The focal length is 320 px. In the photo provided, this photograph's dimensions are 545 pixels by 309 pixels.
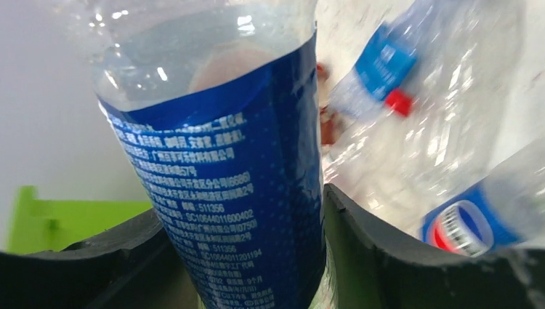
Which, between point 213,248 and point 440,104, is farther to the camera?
point 440,104

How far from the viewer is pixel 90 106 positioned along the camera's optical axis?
24.65 inches

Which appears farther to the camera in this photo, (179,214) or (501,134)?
(501,134)

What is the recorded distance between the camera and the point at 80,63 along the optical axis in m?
0.616

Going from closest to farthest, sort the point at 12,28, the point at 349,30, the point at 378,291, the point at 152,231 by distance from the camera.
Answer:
the point at 378,291, the point at 152,231, the point at 349,30, the point at 12,28

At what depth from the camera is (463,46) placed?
1.016 ft

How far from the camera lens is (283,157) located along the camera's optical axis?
0.070 m

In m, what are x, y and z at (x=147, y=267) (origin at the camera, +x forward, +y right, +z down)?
(0.077, -0.030, 0.027)

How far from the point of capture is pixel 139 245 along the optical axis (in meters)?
0.075

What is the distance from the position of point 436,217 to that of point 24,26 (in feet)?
2.365

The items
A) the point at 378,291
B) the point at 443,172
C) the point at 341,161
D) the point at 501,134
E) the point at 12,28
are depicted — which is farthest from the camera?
the point at 12,28

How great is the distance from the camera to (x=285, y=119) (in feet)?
0.221

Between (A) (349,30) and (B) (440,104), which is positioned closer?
(B) (440,104)

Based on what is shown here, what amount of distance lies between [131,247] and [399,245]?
6.4cm

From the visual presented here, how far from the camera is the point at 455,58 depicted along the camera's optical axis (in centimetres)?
31.6

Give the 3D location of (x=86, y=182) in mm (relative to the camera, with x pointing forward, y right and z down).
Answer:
(622, -368, 56)

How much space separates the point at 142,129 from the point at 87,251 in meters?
0.031

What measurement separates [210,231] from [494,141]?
0.307 m

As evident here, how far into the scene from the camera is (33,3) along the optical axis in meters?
0.575

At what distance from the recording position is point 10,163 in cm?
55.4

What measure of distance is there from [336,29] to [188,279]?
442 mm

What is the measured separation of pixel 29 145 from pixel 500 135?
71.0cm

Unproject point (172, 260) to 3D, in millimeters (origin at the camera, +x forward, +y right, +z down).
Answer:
(93, -29, 31)
